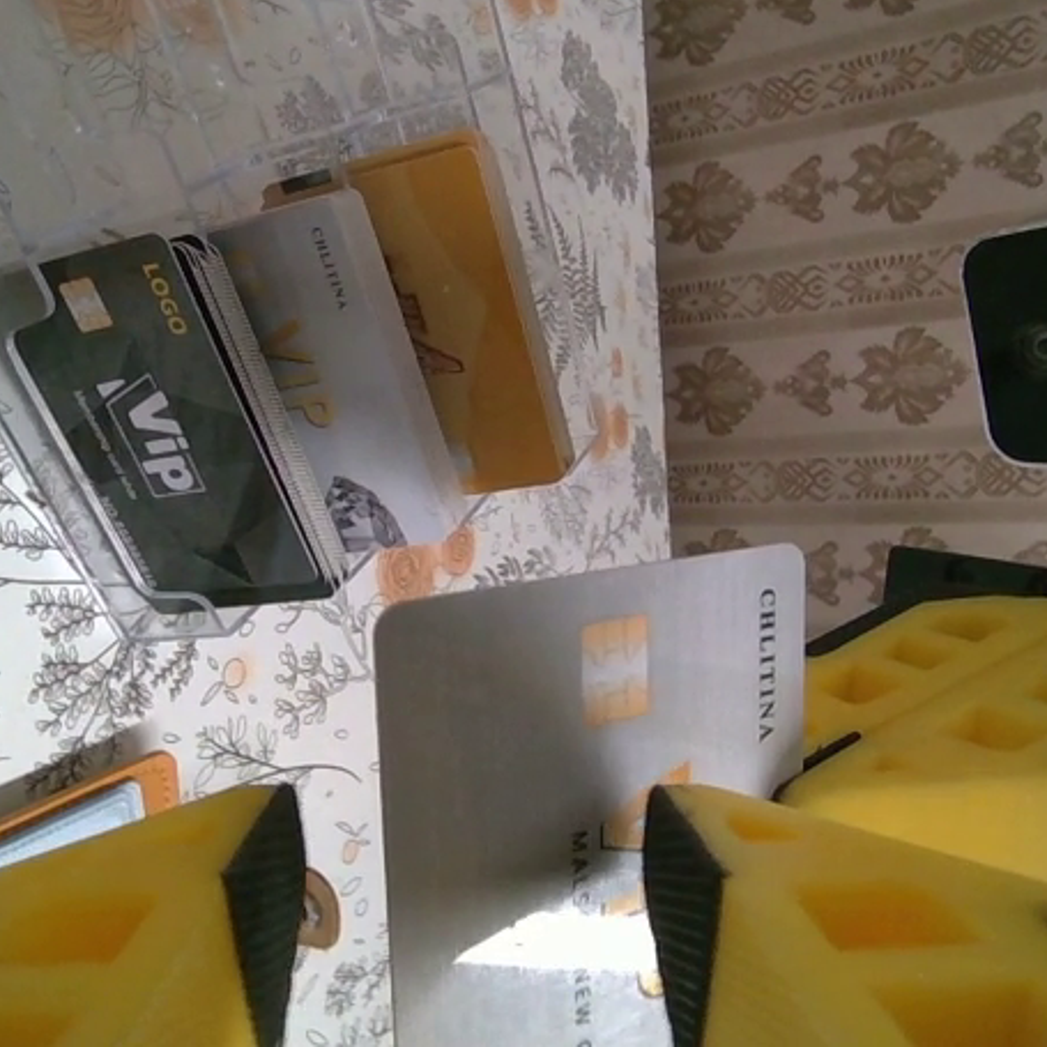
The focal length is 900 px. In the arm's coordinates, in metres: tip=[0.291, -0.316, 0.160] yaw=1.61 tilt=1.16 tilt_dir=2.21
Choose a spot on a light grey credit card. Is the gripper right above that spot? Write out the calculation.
Light grey credit card: at (569, 725)
Spot straight below the gripper: (478, 824)
Offset right in the picture: about 0.000 m
Offset up in the picture: about 0.011 m
Picture right, in the arm's axes = (cos(yaw), sin(yaw)) = (cos(1.61), sin(1.61)) = (-0.039, 0.999)
Picture up, in the arm's axes = (-sin(yaw), cos(yaw)) = (-0.999, -0.039)
Move = offset right * picture right + offset up * picture up = 0.000 * (-0.039, 0.999) + 0.011 * (-0.999, -0.039) = (-0.011, 0.000) m
Goal = tip + move = (0.291, -0.316) + (-0.011, 0.000) = (0.280, -0.316) m
Distance to move = sqrt((-0.011)^2 + 0.000^2) = 0.011 m
Lined up (within 0.02 m)? 0.011 < 0.02, so yes
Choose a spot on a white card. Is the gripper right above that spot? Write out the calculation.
White card: at (327, 357)
Spot straight below the gripper: (478, 824)
Offset right in the picture: about 0.075 m (as if seen from straight overhead; perspective puts the point's pixel left of the landing spot)
Offset up in the picture: about 0.076 m
Picture right, in the arm's axes = (cos(yaw), sin(yaw)) = (cos(1.61), sin(1.61)) = (-0.039, 0.999)
Picture up, in the arm's axes = (-sin(yaw), cos(yaw)) = (-0.999, -0.039)
Move = offset right * picture right + offset up * picture up = 0.075 * (-0.039, 0.999) + 0.076 * (-0.999, -0.039) = (-0.079, 0.072) m
Goal = tip + move = (0.291, -0.316) + (-0.079, 0.072) = (0.212, -0.244) m
Distance to move = sqrt((-0.079)^2 + 0.072^2) = 0.107 m
Lined up (within 0.02 m)? 0.107 >= 0.02, so no
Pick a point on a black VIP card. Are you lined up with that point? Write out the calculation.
Black VIP card: at (155, 438)
Spot straight below the gripper: (478, 824)
Offset right in the picture: about 0.057 m (as if seen from straight overhead; perspective puts the point's pixel left of the landing spot)
Offset up in the picture: about 0.059 m
Picture right, in the arm's axes = (cos(yaw), sin(yaw)) = (cos(1.61), sin(1.61)) = (-0.039, 0.999)
Picture up, in the arm's axes = (-sin(yaw), cos(yaw)) = (-0.999, -0.039)
Move = offset right * picture right + offset up * picture up = 0.057 * (-0.039, 0.999) + 0.059 * (-0.999, -0.039) = (-0.061, 0.055) m
Goal = tip + move = (0.291, -0.316) + (-0.061, 0.055) = (0.230, -0.261) m
Distance to move = sqrt((-0.061)^2 + 0.055^2) = 0.082 m
Lined up (within 0.02 m)? 0.082 >= 0.02, so no
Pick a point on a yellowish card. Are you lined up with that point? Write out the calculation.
Yellowish card: at (465, 311)
Spot straight below the gripper: (478, 824)
Offset right in the picture: about 0.097 m
Offset up in the picture: about 0.089 m
Picture right, in the arm's axes = (cos(yaw), sin(yaw)) = (cos(1.61), sin(1.61)) = (-0.039, 0.999)
Picture up, in the arm's axes = (-sin(yaw), cos(yaw)) = (-0.999, -0.039)
Move = offset right * picture right + offset up * picture up = 0.097 * (-0.039, 0.999) + 0.089 * (-0.999, -0.039) = (-0.093, 0.093) m
Goal = tip + move = (0.291, -0.316) + (-0.093, 0.093) = (0.198, -0.223) m
Distance to move = sqrt((-0.093)^2 + 0.093^2) = 0.132 m
Lined up (within 0.02 m)? 0.132 >= 0.02, so no
